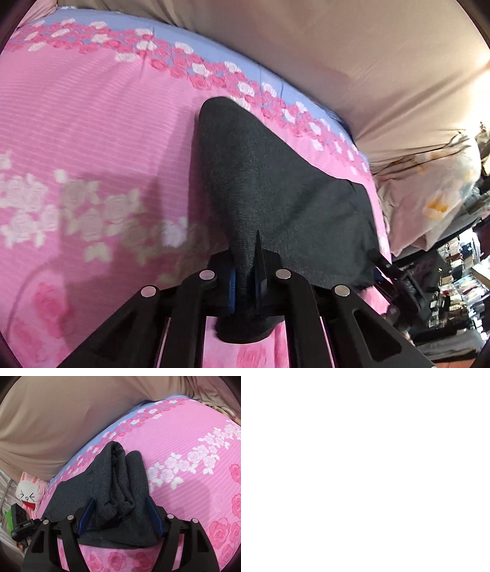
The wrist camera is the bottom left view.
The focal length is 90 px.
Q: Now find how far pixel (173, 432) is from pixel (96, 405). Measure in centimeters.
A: 32.5 cm.
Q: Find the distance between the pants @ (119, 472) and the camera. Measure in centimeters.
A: 15.3 cm.
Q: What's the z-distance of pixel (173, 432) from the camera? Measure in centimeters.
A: 16.8 cm.
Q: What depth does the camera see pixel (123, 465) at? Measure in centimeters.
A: 15.8 cm.
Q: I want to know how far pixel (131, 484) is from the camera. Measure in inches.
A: 5.6 in.
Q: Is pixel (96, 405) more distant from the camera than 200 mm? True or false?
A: True.
